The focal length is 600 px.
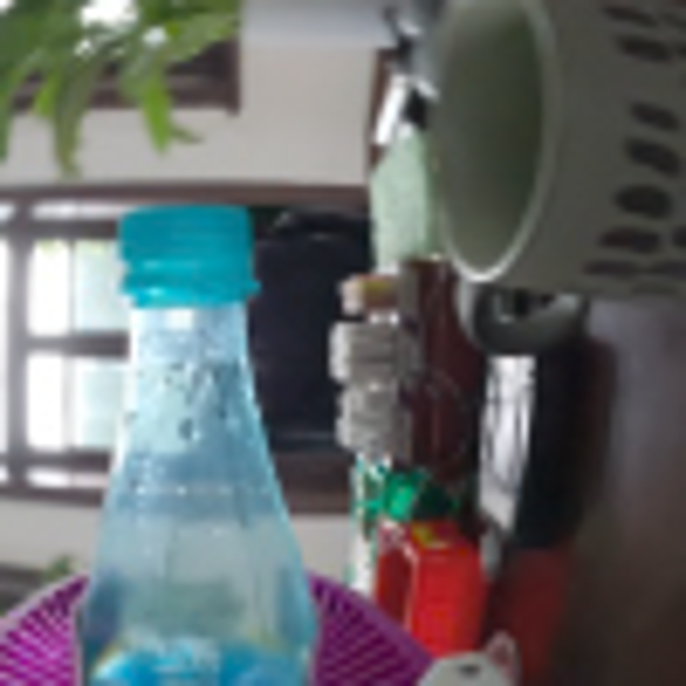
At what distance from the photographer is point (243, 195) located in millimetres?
3278

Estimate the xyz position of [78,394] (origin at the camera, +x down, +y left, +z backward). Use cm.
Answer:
(33.2, 163.9, -349.1)

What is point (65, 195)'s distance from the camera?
3.06 m

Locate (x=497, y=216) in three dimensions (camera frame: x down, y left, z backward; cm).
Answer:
(-4.3, -5.5, -20.0)

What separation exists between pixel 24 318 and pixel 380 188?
3.55m

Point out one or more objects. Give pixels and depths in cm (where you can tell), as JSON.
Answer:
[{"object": "white mug", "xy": [593, 133], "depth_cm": 12.7}, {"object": "upright blue-capped water bottle", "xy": [188, 531]}]

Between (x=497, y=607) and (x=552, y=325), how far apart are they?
0.19m

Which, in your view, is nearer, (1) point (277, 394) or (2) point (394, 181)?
(2) point (394, 181)

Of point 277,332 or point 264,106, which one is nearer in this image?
point 277,332

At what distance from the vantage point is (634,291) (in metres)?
0.17

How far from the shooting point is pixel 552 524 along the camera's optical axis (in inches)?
11.32

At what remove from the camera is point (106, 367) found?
139.46 inches

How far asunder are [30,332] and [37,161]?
1.10 m

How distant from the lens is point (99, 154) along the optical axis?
10.231 feet

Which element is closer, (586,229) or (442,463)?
(586,229)

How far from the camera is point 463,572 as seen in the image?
34.0 centimetres

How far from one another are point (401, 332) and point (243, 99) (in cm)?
315.9

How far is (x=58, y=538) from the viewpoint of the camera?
3.17 m
